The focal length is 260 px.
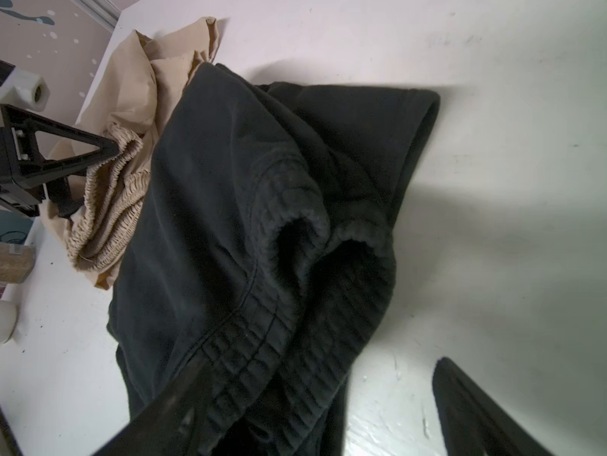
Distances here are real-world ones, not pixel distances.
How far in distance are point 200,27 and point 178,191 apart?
0.29 metres

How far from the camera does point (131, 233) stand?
0.31 metres

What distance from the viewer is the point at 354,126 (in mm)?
172

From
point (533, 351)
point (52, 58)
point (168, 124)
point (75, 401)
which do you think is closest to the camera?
point (533, 351)

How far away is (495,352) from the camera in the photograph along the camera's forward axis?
124 mm

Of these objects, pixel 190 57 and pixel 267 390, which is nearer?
pixel 267 390

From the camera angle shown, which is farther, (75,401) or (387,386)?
(75,401)

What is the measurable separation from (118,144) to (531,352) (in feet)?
1.28

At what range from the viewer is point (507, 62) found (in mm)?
152

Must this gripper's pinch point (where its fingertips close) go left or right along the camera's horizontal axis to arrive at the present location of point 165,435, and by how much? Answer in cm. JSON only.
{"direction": "left", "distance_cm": 4.3}

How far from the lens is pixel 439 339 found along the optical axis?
0.453 ft

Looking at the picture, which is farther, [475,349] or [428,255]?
[428,255]

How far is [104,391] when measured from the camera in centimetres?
28.6

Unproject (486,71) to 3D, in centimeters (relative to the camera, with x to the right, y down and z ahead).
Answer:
(12.1, -9.6, 15.7)

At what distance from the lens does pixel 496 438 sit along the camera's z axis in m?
0.06

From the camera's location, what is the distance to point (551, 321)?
0.378 ft

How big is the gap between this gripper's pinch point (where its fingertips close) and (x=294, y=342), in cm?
5.5

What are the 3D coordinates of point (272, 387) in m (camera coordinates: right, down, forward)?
(-0.017, 0.085, 0.148)

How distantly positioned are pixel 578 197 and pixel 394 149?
96 millimetres

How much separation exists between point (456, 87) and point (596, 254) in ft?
0.40

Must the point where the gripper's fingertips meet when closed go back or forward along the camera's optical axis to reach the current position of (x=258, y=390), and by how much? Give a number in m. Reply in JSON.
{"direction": "forward", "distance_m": 0.044}

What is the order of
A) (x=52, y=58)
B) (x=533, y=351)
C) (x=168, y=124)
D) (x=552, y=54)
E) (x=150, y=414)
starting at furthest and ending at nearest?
(x=52, y=58) > (x=168, y=124) > (x=552, y=54) > (x=533, y=351) > (x=150, y=414)

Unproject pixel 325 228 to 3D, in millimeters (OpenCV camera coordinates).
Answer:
(10, 0, 112)

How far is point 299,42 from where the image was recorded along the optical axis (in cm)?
26.0

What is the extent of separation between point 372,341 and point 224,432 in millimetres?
92

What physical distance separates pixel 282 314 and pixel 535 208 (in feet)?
0.49

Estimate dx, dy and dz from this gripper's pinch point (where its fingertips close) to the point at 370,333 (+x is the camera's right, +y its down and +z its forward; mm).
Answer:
(28, 2, 35)
